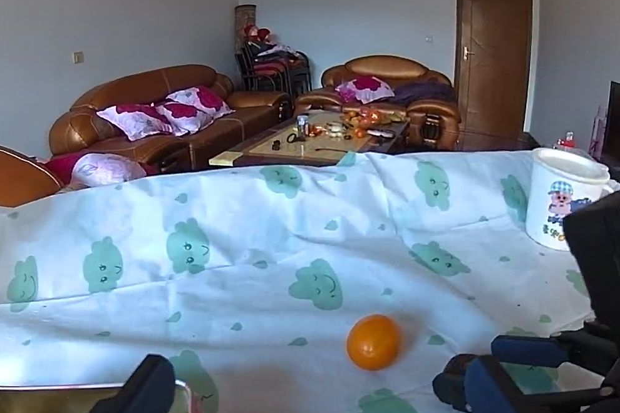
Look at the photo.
Width-wise, the orange at (376, 338) comes in at 36mm.
The z-distance from the camera to the orange at (376, 338) is 240mm.
